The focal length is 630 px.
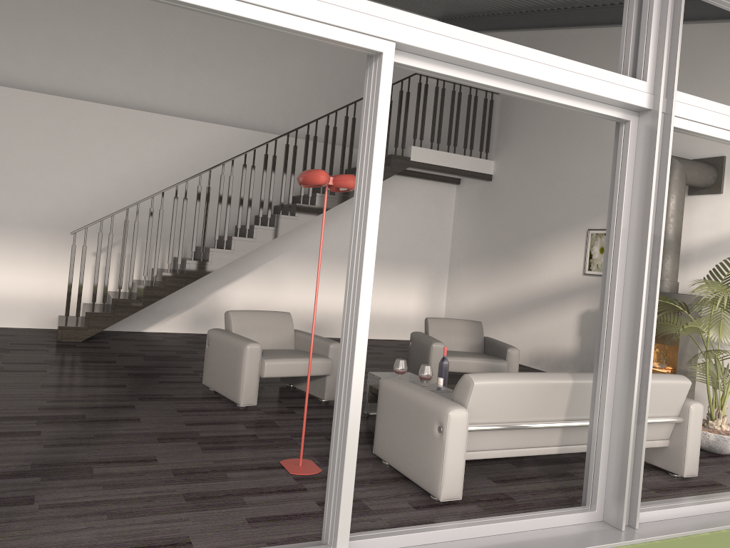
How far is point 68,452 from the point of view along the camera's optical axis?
3721 mm

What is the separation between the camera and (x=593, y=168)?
8.05 metres

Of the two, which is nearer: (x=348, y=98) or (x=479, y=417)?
(x=479, y=417)

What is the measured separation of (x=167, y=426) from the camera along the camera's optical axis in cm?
442

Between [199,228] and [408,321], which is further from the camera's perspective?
[408,321]

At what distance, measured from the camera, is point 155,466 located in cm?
362

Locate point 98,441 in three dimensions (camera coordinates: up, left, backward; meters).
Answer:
(-1.20, 1.67, -3.96)

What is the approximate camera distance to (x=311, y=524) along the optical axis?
305 cm

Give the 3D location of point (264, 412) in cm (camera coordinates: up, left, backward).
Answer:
(-130, 81, -504)

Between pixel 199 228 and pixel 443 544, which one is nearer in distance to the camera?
pixel 443 544

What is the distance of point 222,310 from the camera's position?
9.15 metres

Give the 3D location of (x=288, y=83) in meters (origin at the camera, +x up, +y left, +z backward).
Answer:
(2.77, 1.28, -10.52)

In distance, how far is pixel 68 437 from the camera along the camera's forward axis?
3.98m

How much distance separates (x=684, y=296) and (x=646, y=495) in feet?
8.86

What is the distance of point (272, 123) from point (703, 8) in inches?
250

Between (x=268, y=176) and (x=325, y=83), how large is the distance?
2377 mm

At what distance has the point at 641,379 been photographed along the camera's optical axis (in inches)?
132

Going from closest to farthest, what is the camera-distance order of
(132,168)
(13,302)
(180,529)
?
(180,529) < (13,302) < (132,168)

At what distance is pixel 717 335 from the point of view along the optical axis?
6.06 m

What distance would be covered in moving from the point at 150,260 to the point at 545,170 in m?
5.63

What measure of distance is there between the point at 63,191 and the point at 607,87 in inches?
283

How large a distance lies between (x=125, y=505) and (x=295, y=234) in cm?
671

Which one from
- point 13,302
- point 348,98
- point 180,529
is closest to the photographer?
point 180,529
